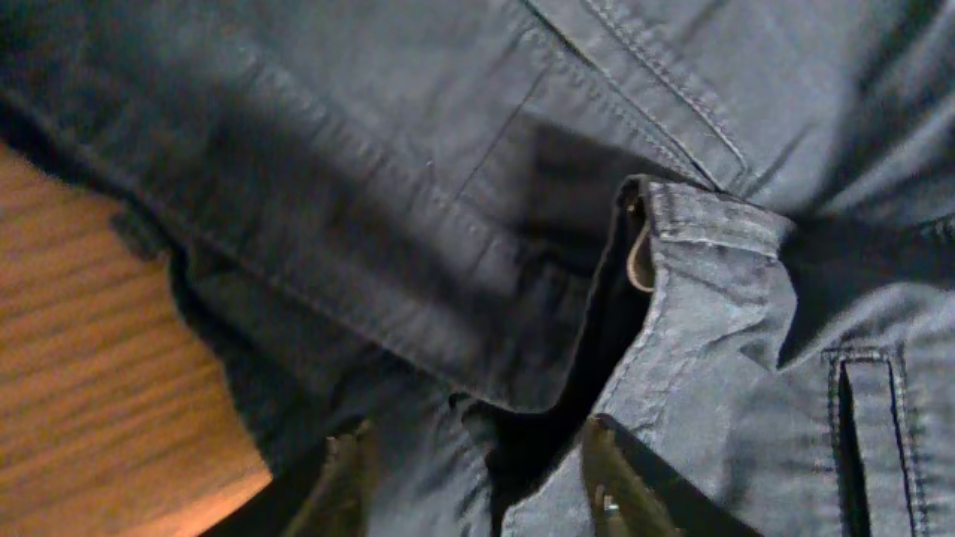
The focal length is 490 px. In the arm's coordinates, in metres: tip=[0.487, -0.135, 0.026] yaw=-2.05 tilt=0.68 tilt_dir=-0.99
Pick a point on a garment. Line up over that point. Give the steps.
Garment: at (379, 155)
Spot straight below the gripper: (444, 421)
Offset right in the image ≈ -0.017 m
Offset up in the image ≈ 0.063 m
Image right, in the arm's axes = (cos(yaw), sin(yaw)) = (cos(-2.05), sin(-2.05)) = (-0.461, -0.887)
Image up, in the arm's axes = (-sin(yaw), cos(yaw)) = (0.887, -0.461)
Move = offset right × image right + offset up × image up = -0.017 × (-0.461, -0.887) + 0.063 × (0.887, -0.461) = (0.064, -0.014) m
New position = tip + move = (0.487, -0.135) + (0.064, -0.014) = (0.551, -0.149) m
Length of the move = √(0.064² + (-0.014)²) = 0.066 m
Already lined up (within 0.02 m)? 0.066 ≥ 0.02, so no
